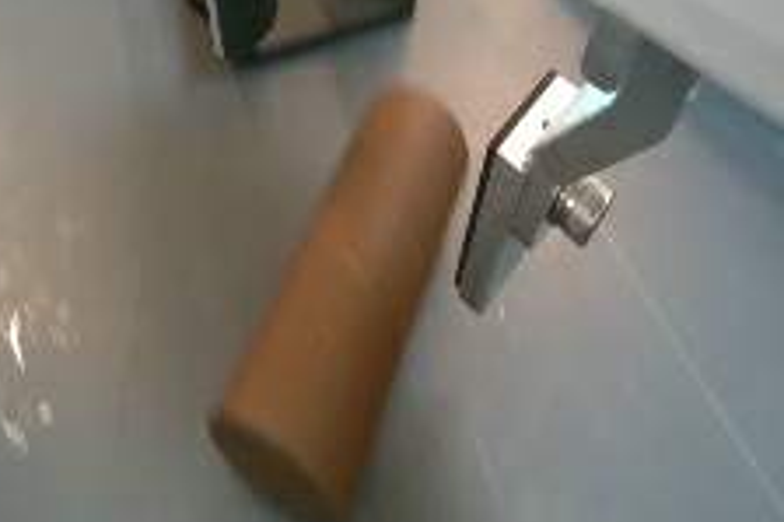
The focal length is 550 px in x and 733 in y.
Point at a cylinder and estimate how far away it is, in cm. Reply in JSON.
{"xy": [299, 411], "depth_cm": 12.9}
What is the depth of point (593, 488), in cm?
16.0
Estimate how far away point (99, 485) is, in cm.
16.1
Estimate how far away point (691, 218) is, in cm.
20.6
